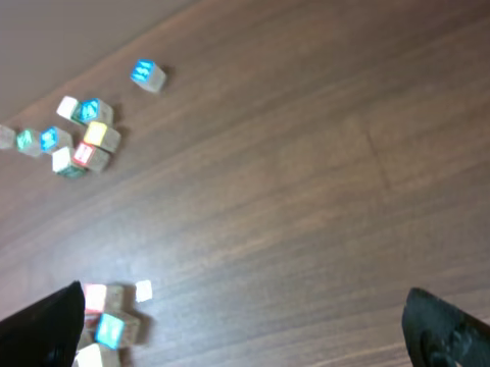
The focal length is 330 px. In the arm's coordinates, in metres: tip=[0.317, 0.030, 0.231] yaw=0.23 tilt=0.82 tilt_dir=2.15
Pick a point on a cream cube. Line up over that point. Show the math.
Cream cube: at (100, 137)
Where the gripper would land: (333, 298)
Offset right in the picture ≈ -0.286 m
Offset up in the picture ≈ 0.201 m
Picture right, in the arm's axes = (cos(yaw), sin(yaw)) = (cos(0.23), sin(0.23)) = (0.974, 0.228)
Picture up, in the arm's axes = (-sin(yaw), cos(yaw)) = (-0.228, 0.974)
Move = offset right * picture right + offset up * picture up = -0.286 * (0.974, 0.228) + 0.201 * (-0.228, 0.974) = (-0.324, 0.131) m
Target = tip + move = (0.317, 0.030) + (-0.324, 0.131) = (-0.007, 0.161) m
Distance to move = sqrt((-0.324)^2 + 0.131^2) = 0.349 m
Lined up before the move (within 0.02 m)? 0.349 >= 0.02, so no
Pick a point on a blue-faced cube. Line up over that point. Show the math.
Blue-faced cube: at (148, 75)
Where the gripper would land: (333, 298)
Offset right in the picture ≈ -0.219 m
Offset up in the picture ≈ 0.281 m
Picture right, in the arm's axes = (cos(yaw), sin(yaw)) = (cos(0.23), sin(0.23)) = (0.974, 0.228)
Picture up, in the arm's axes = (-sin(yaw), cos(yaw)) = (-0.228, 0.974)
Move = offset right * picture right + offset up * picture up = -0.219 * (0.974, 0.228) + 0.281 * (-0.228, 0.974) = (-0.277, 0.224) m
Target = tip + move = (0.317, 0.030) + (-0.277, 0.224) = (0.040, 0.254) m
Distance to move = sqrt((-0.277)^2 + 0.224^2) = 0.356 m
Lined up before the move (within 0.02 m)? 0.356 >= 0.02, so no
